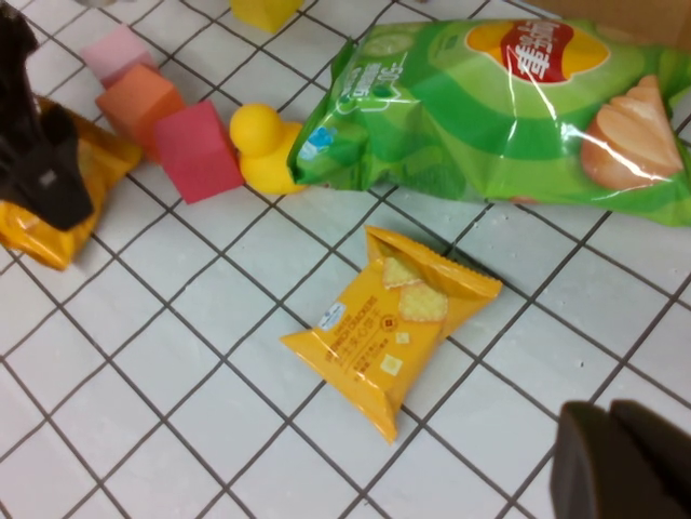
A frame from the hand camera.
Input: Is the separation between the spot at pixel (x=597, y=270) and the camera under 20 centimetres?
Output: No
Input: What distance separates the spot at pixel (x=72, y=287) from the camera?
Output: Somewhere near 35.7 centimetres.
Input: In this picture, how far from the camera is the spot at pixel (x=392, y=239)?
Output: Close to 30.9 centimetres.
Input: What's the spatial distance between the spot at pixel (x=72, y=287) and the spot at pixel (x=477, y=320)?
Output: About 21.6 centimetres, straight-line.
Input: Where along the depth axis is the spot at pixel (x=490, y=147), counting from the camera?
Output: Close to 28.4 centimetres.
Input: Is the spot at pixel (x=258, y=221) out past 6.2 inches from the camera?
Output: Yes
